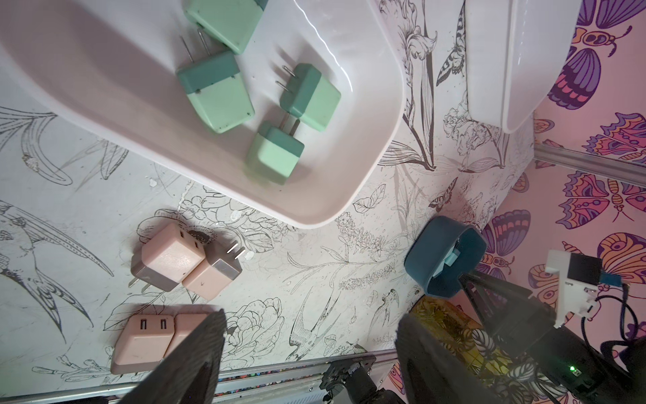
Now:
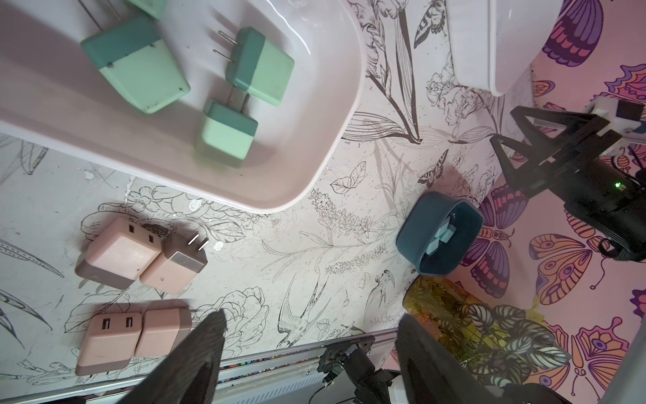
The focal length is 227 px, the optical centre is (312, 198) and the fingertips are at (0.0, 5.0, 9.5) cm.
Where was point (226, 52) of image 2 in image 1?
[284, 83]
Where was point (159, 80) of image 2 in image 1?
[233, 105]
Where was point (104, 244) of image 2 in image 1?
[159, 247]
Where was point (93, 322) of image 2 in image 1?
[131, 321]
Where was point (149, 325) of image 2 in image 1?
[181, 328]
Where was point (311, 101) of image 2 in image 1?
[347, 128]
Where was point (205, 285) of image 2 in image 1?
[232, 292]
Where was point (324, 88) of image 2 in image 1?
[362, 118]
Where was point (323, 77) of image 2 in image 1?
[361, 108]
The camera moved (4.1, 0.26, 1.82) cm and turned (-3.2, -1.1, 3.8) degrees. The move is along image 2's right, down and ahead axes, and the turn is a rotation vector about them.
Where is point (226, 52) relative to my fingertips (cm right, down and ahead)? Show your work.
Same point in image 1: (284, 83)
Lens distortion: small
Without the rotation = (284, 83) rotated by (3.2, 1.1, -3.8) degrees = (279, 69)
Disparity in x = 279 - 226 = 53 px
Pixels from centre = 279 - 312 = -33 px
Depth = (focal length · move right - pixels from centre · move ahead) / disparity = (227 · 4.1 - (-33) · 1.82) / 53 = (930.7 - (-60.06)) / 53 = 990.76 / 53 = 18.7 cm
Right of the camera ≈ -7.1 cm
Down from the camera ≈ -11.3 cm
From the fingertips = (right, down, depth) - fingertips = (-7.1, -11.3, 18.7) - (0.0, 5.0, 9.5) = (-7.1, -16.3, 9.2) cm
If I closed now, would that point be between the fingertips? no
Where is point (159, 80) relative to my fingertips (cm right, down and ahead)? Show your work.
Same point in image 1: (233, 105)
Lens distortion: small
Without the rotation = (233, 105) rotated by (3.2, 1.1, -3.8) degrees = (230, 96)
Disparity in x = 230 - 159 = 71 px
Pixels from centre = 230 - 312 = -82 px
Depth = (focal length · move right - pixels from centre · move ahead) / disparity = (227 · 4.1 - (-82) · 1.82) / 71 = (930.7 - (-149.24)) / 71 = 1079.94 / 71 = 15.2 cm
Right of the camera ≈ -10.2 cm
Down from the camera ≈ -7.4 cm
From the fingertips = (right, down, depth) - fingertips = (-10.2, -7.4, 15.2) - (0.0, 5.0, 9.5) = (-10.2, -12.4, 5.7) cm
If I closed now, would that point be between the fingertips? no
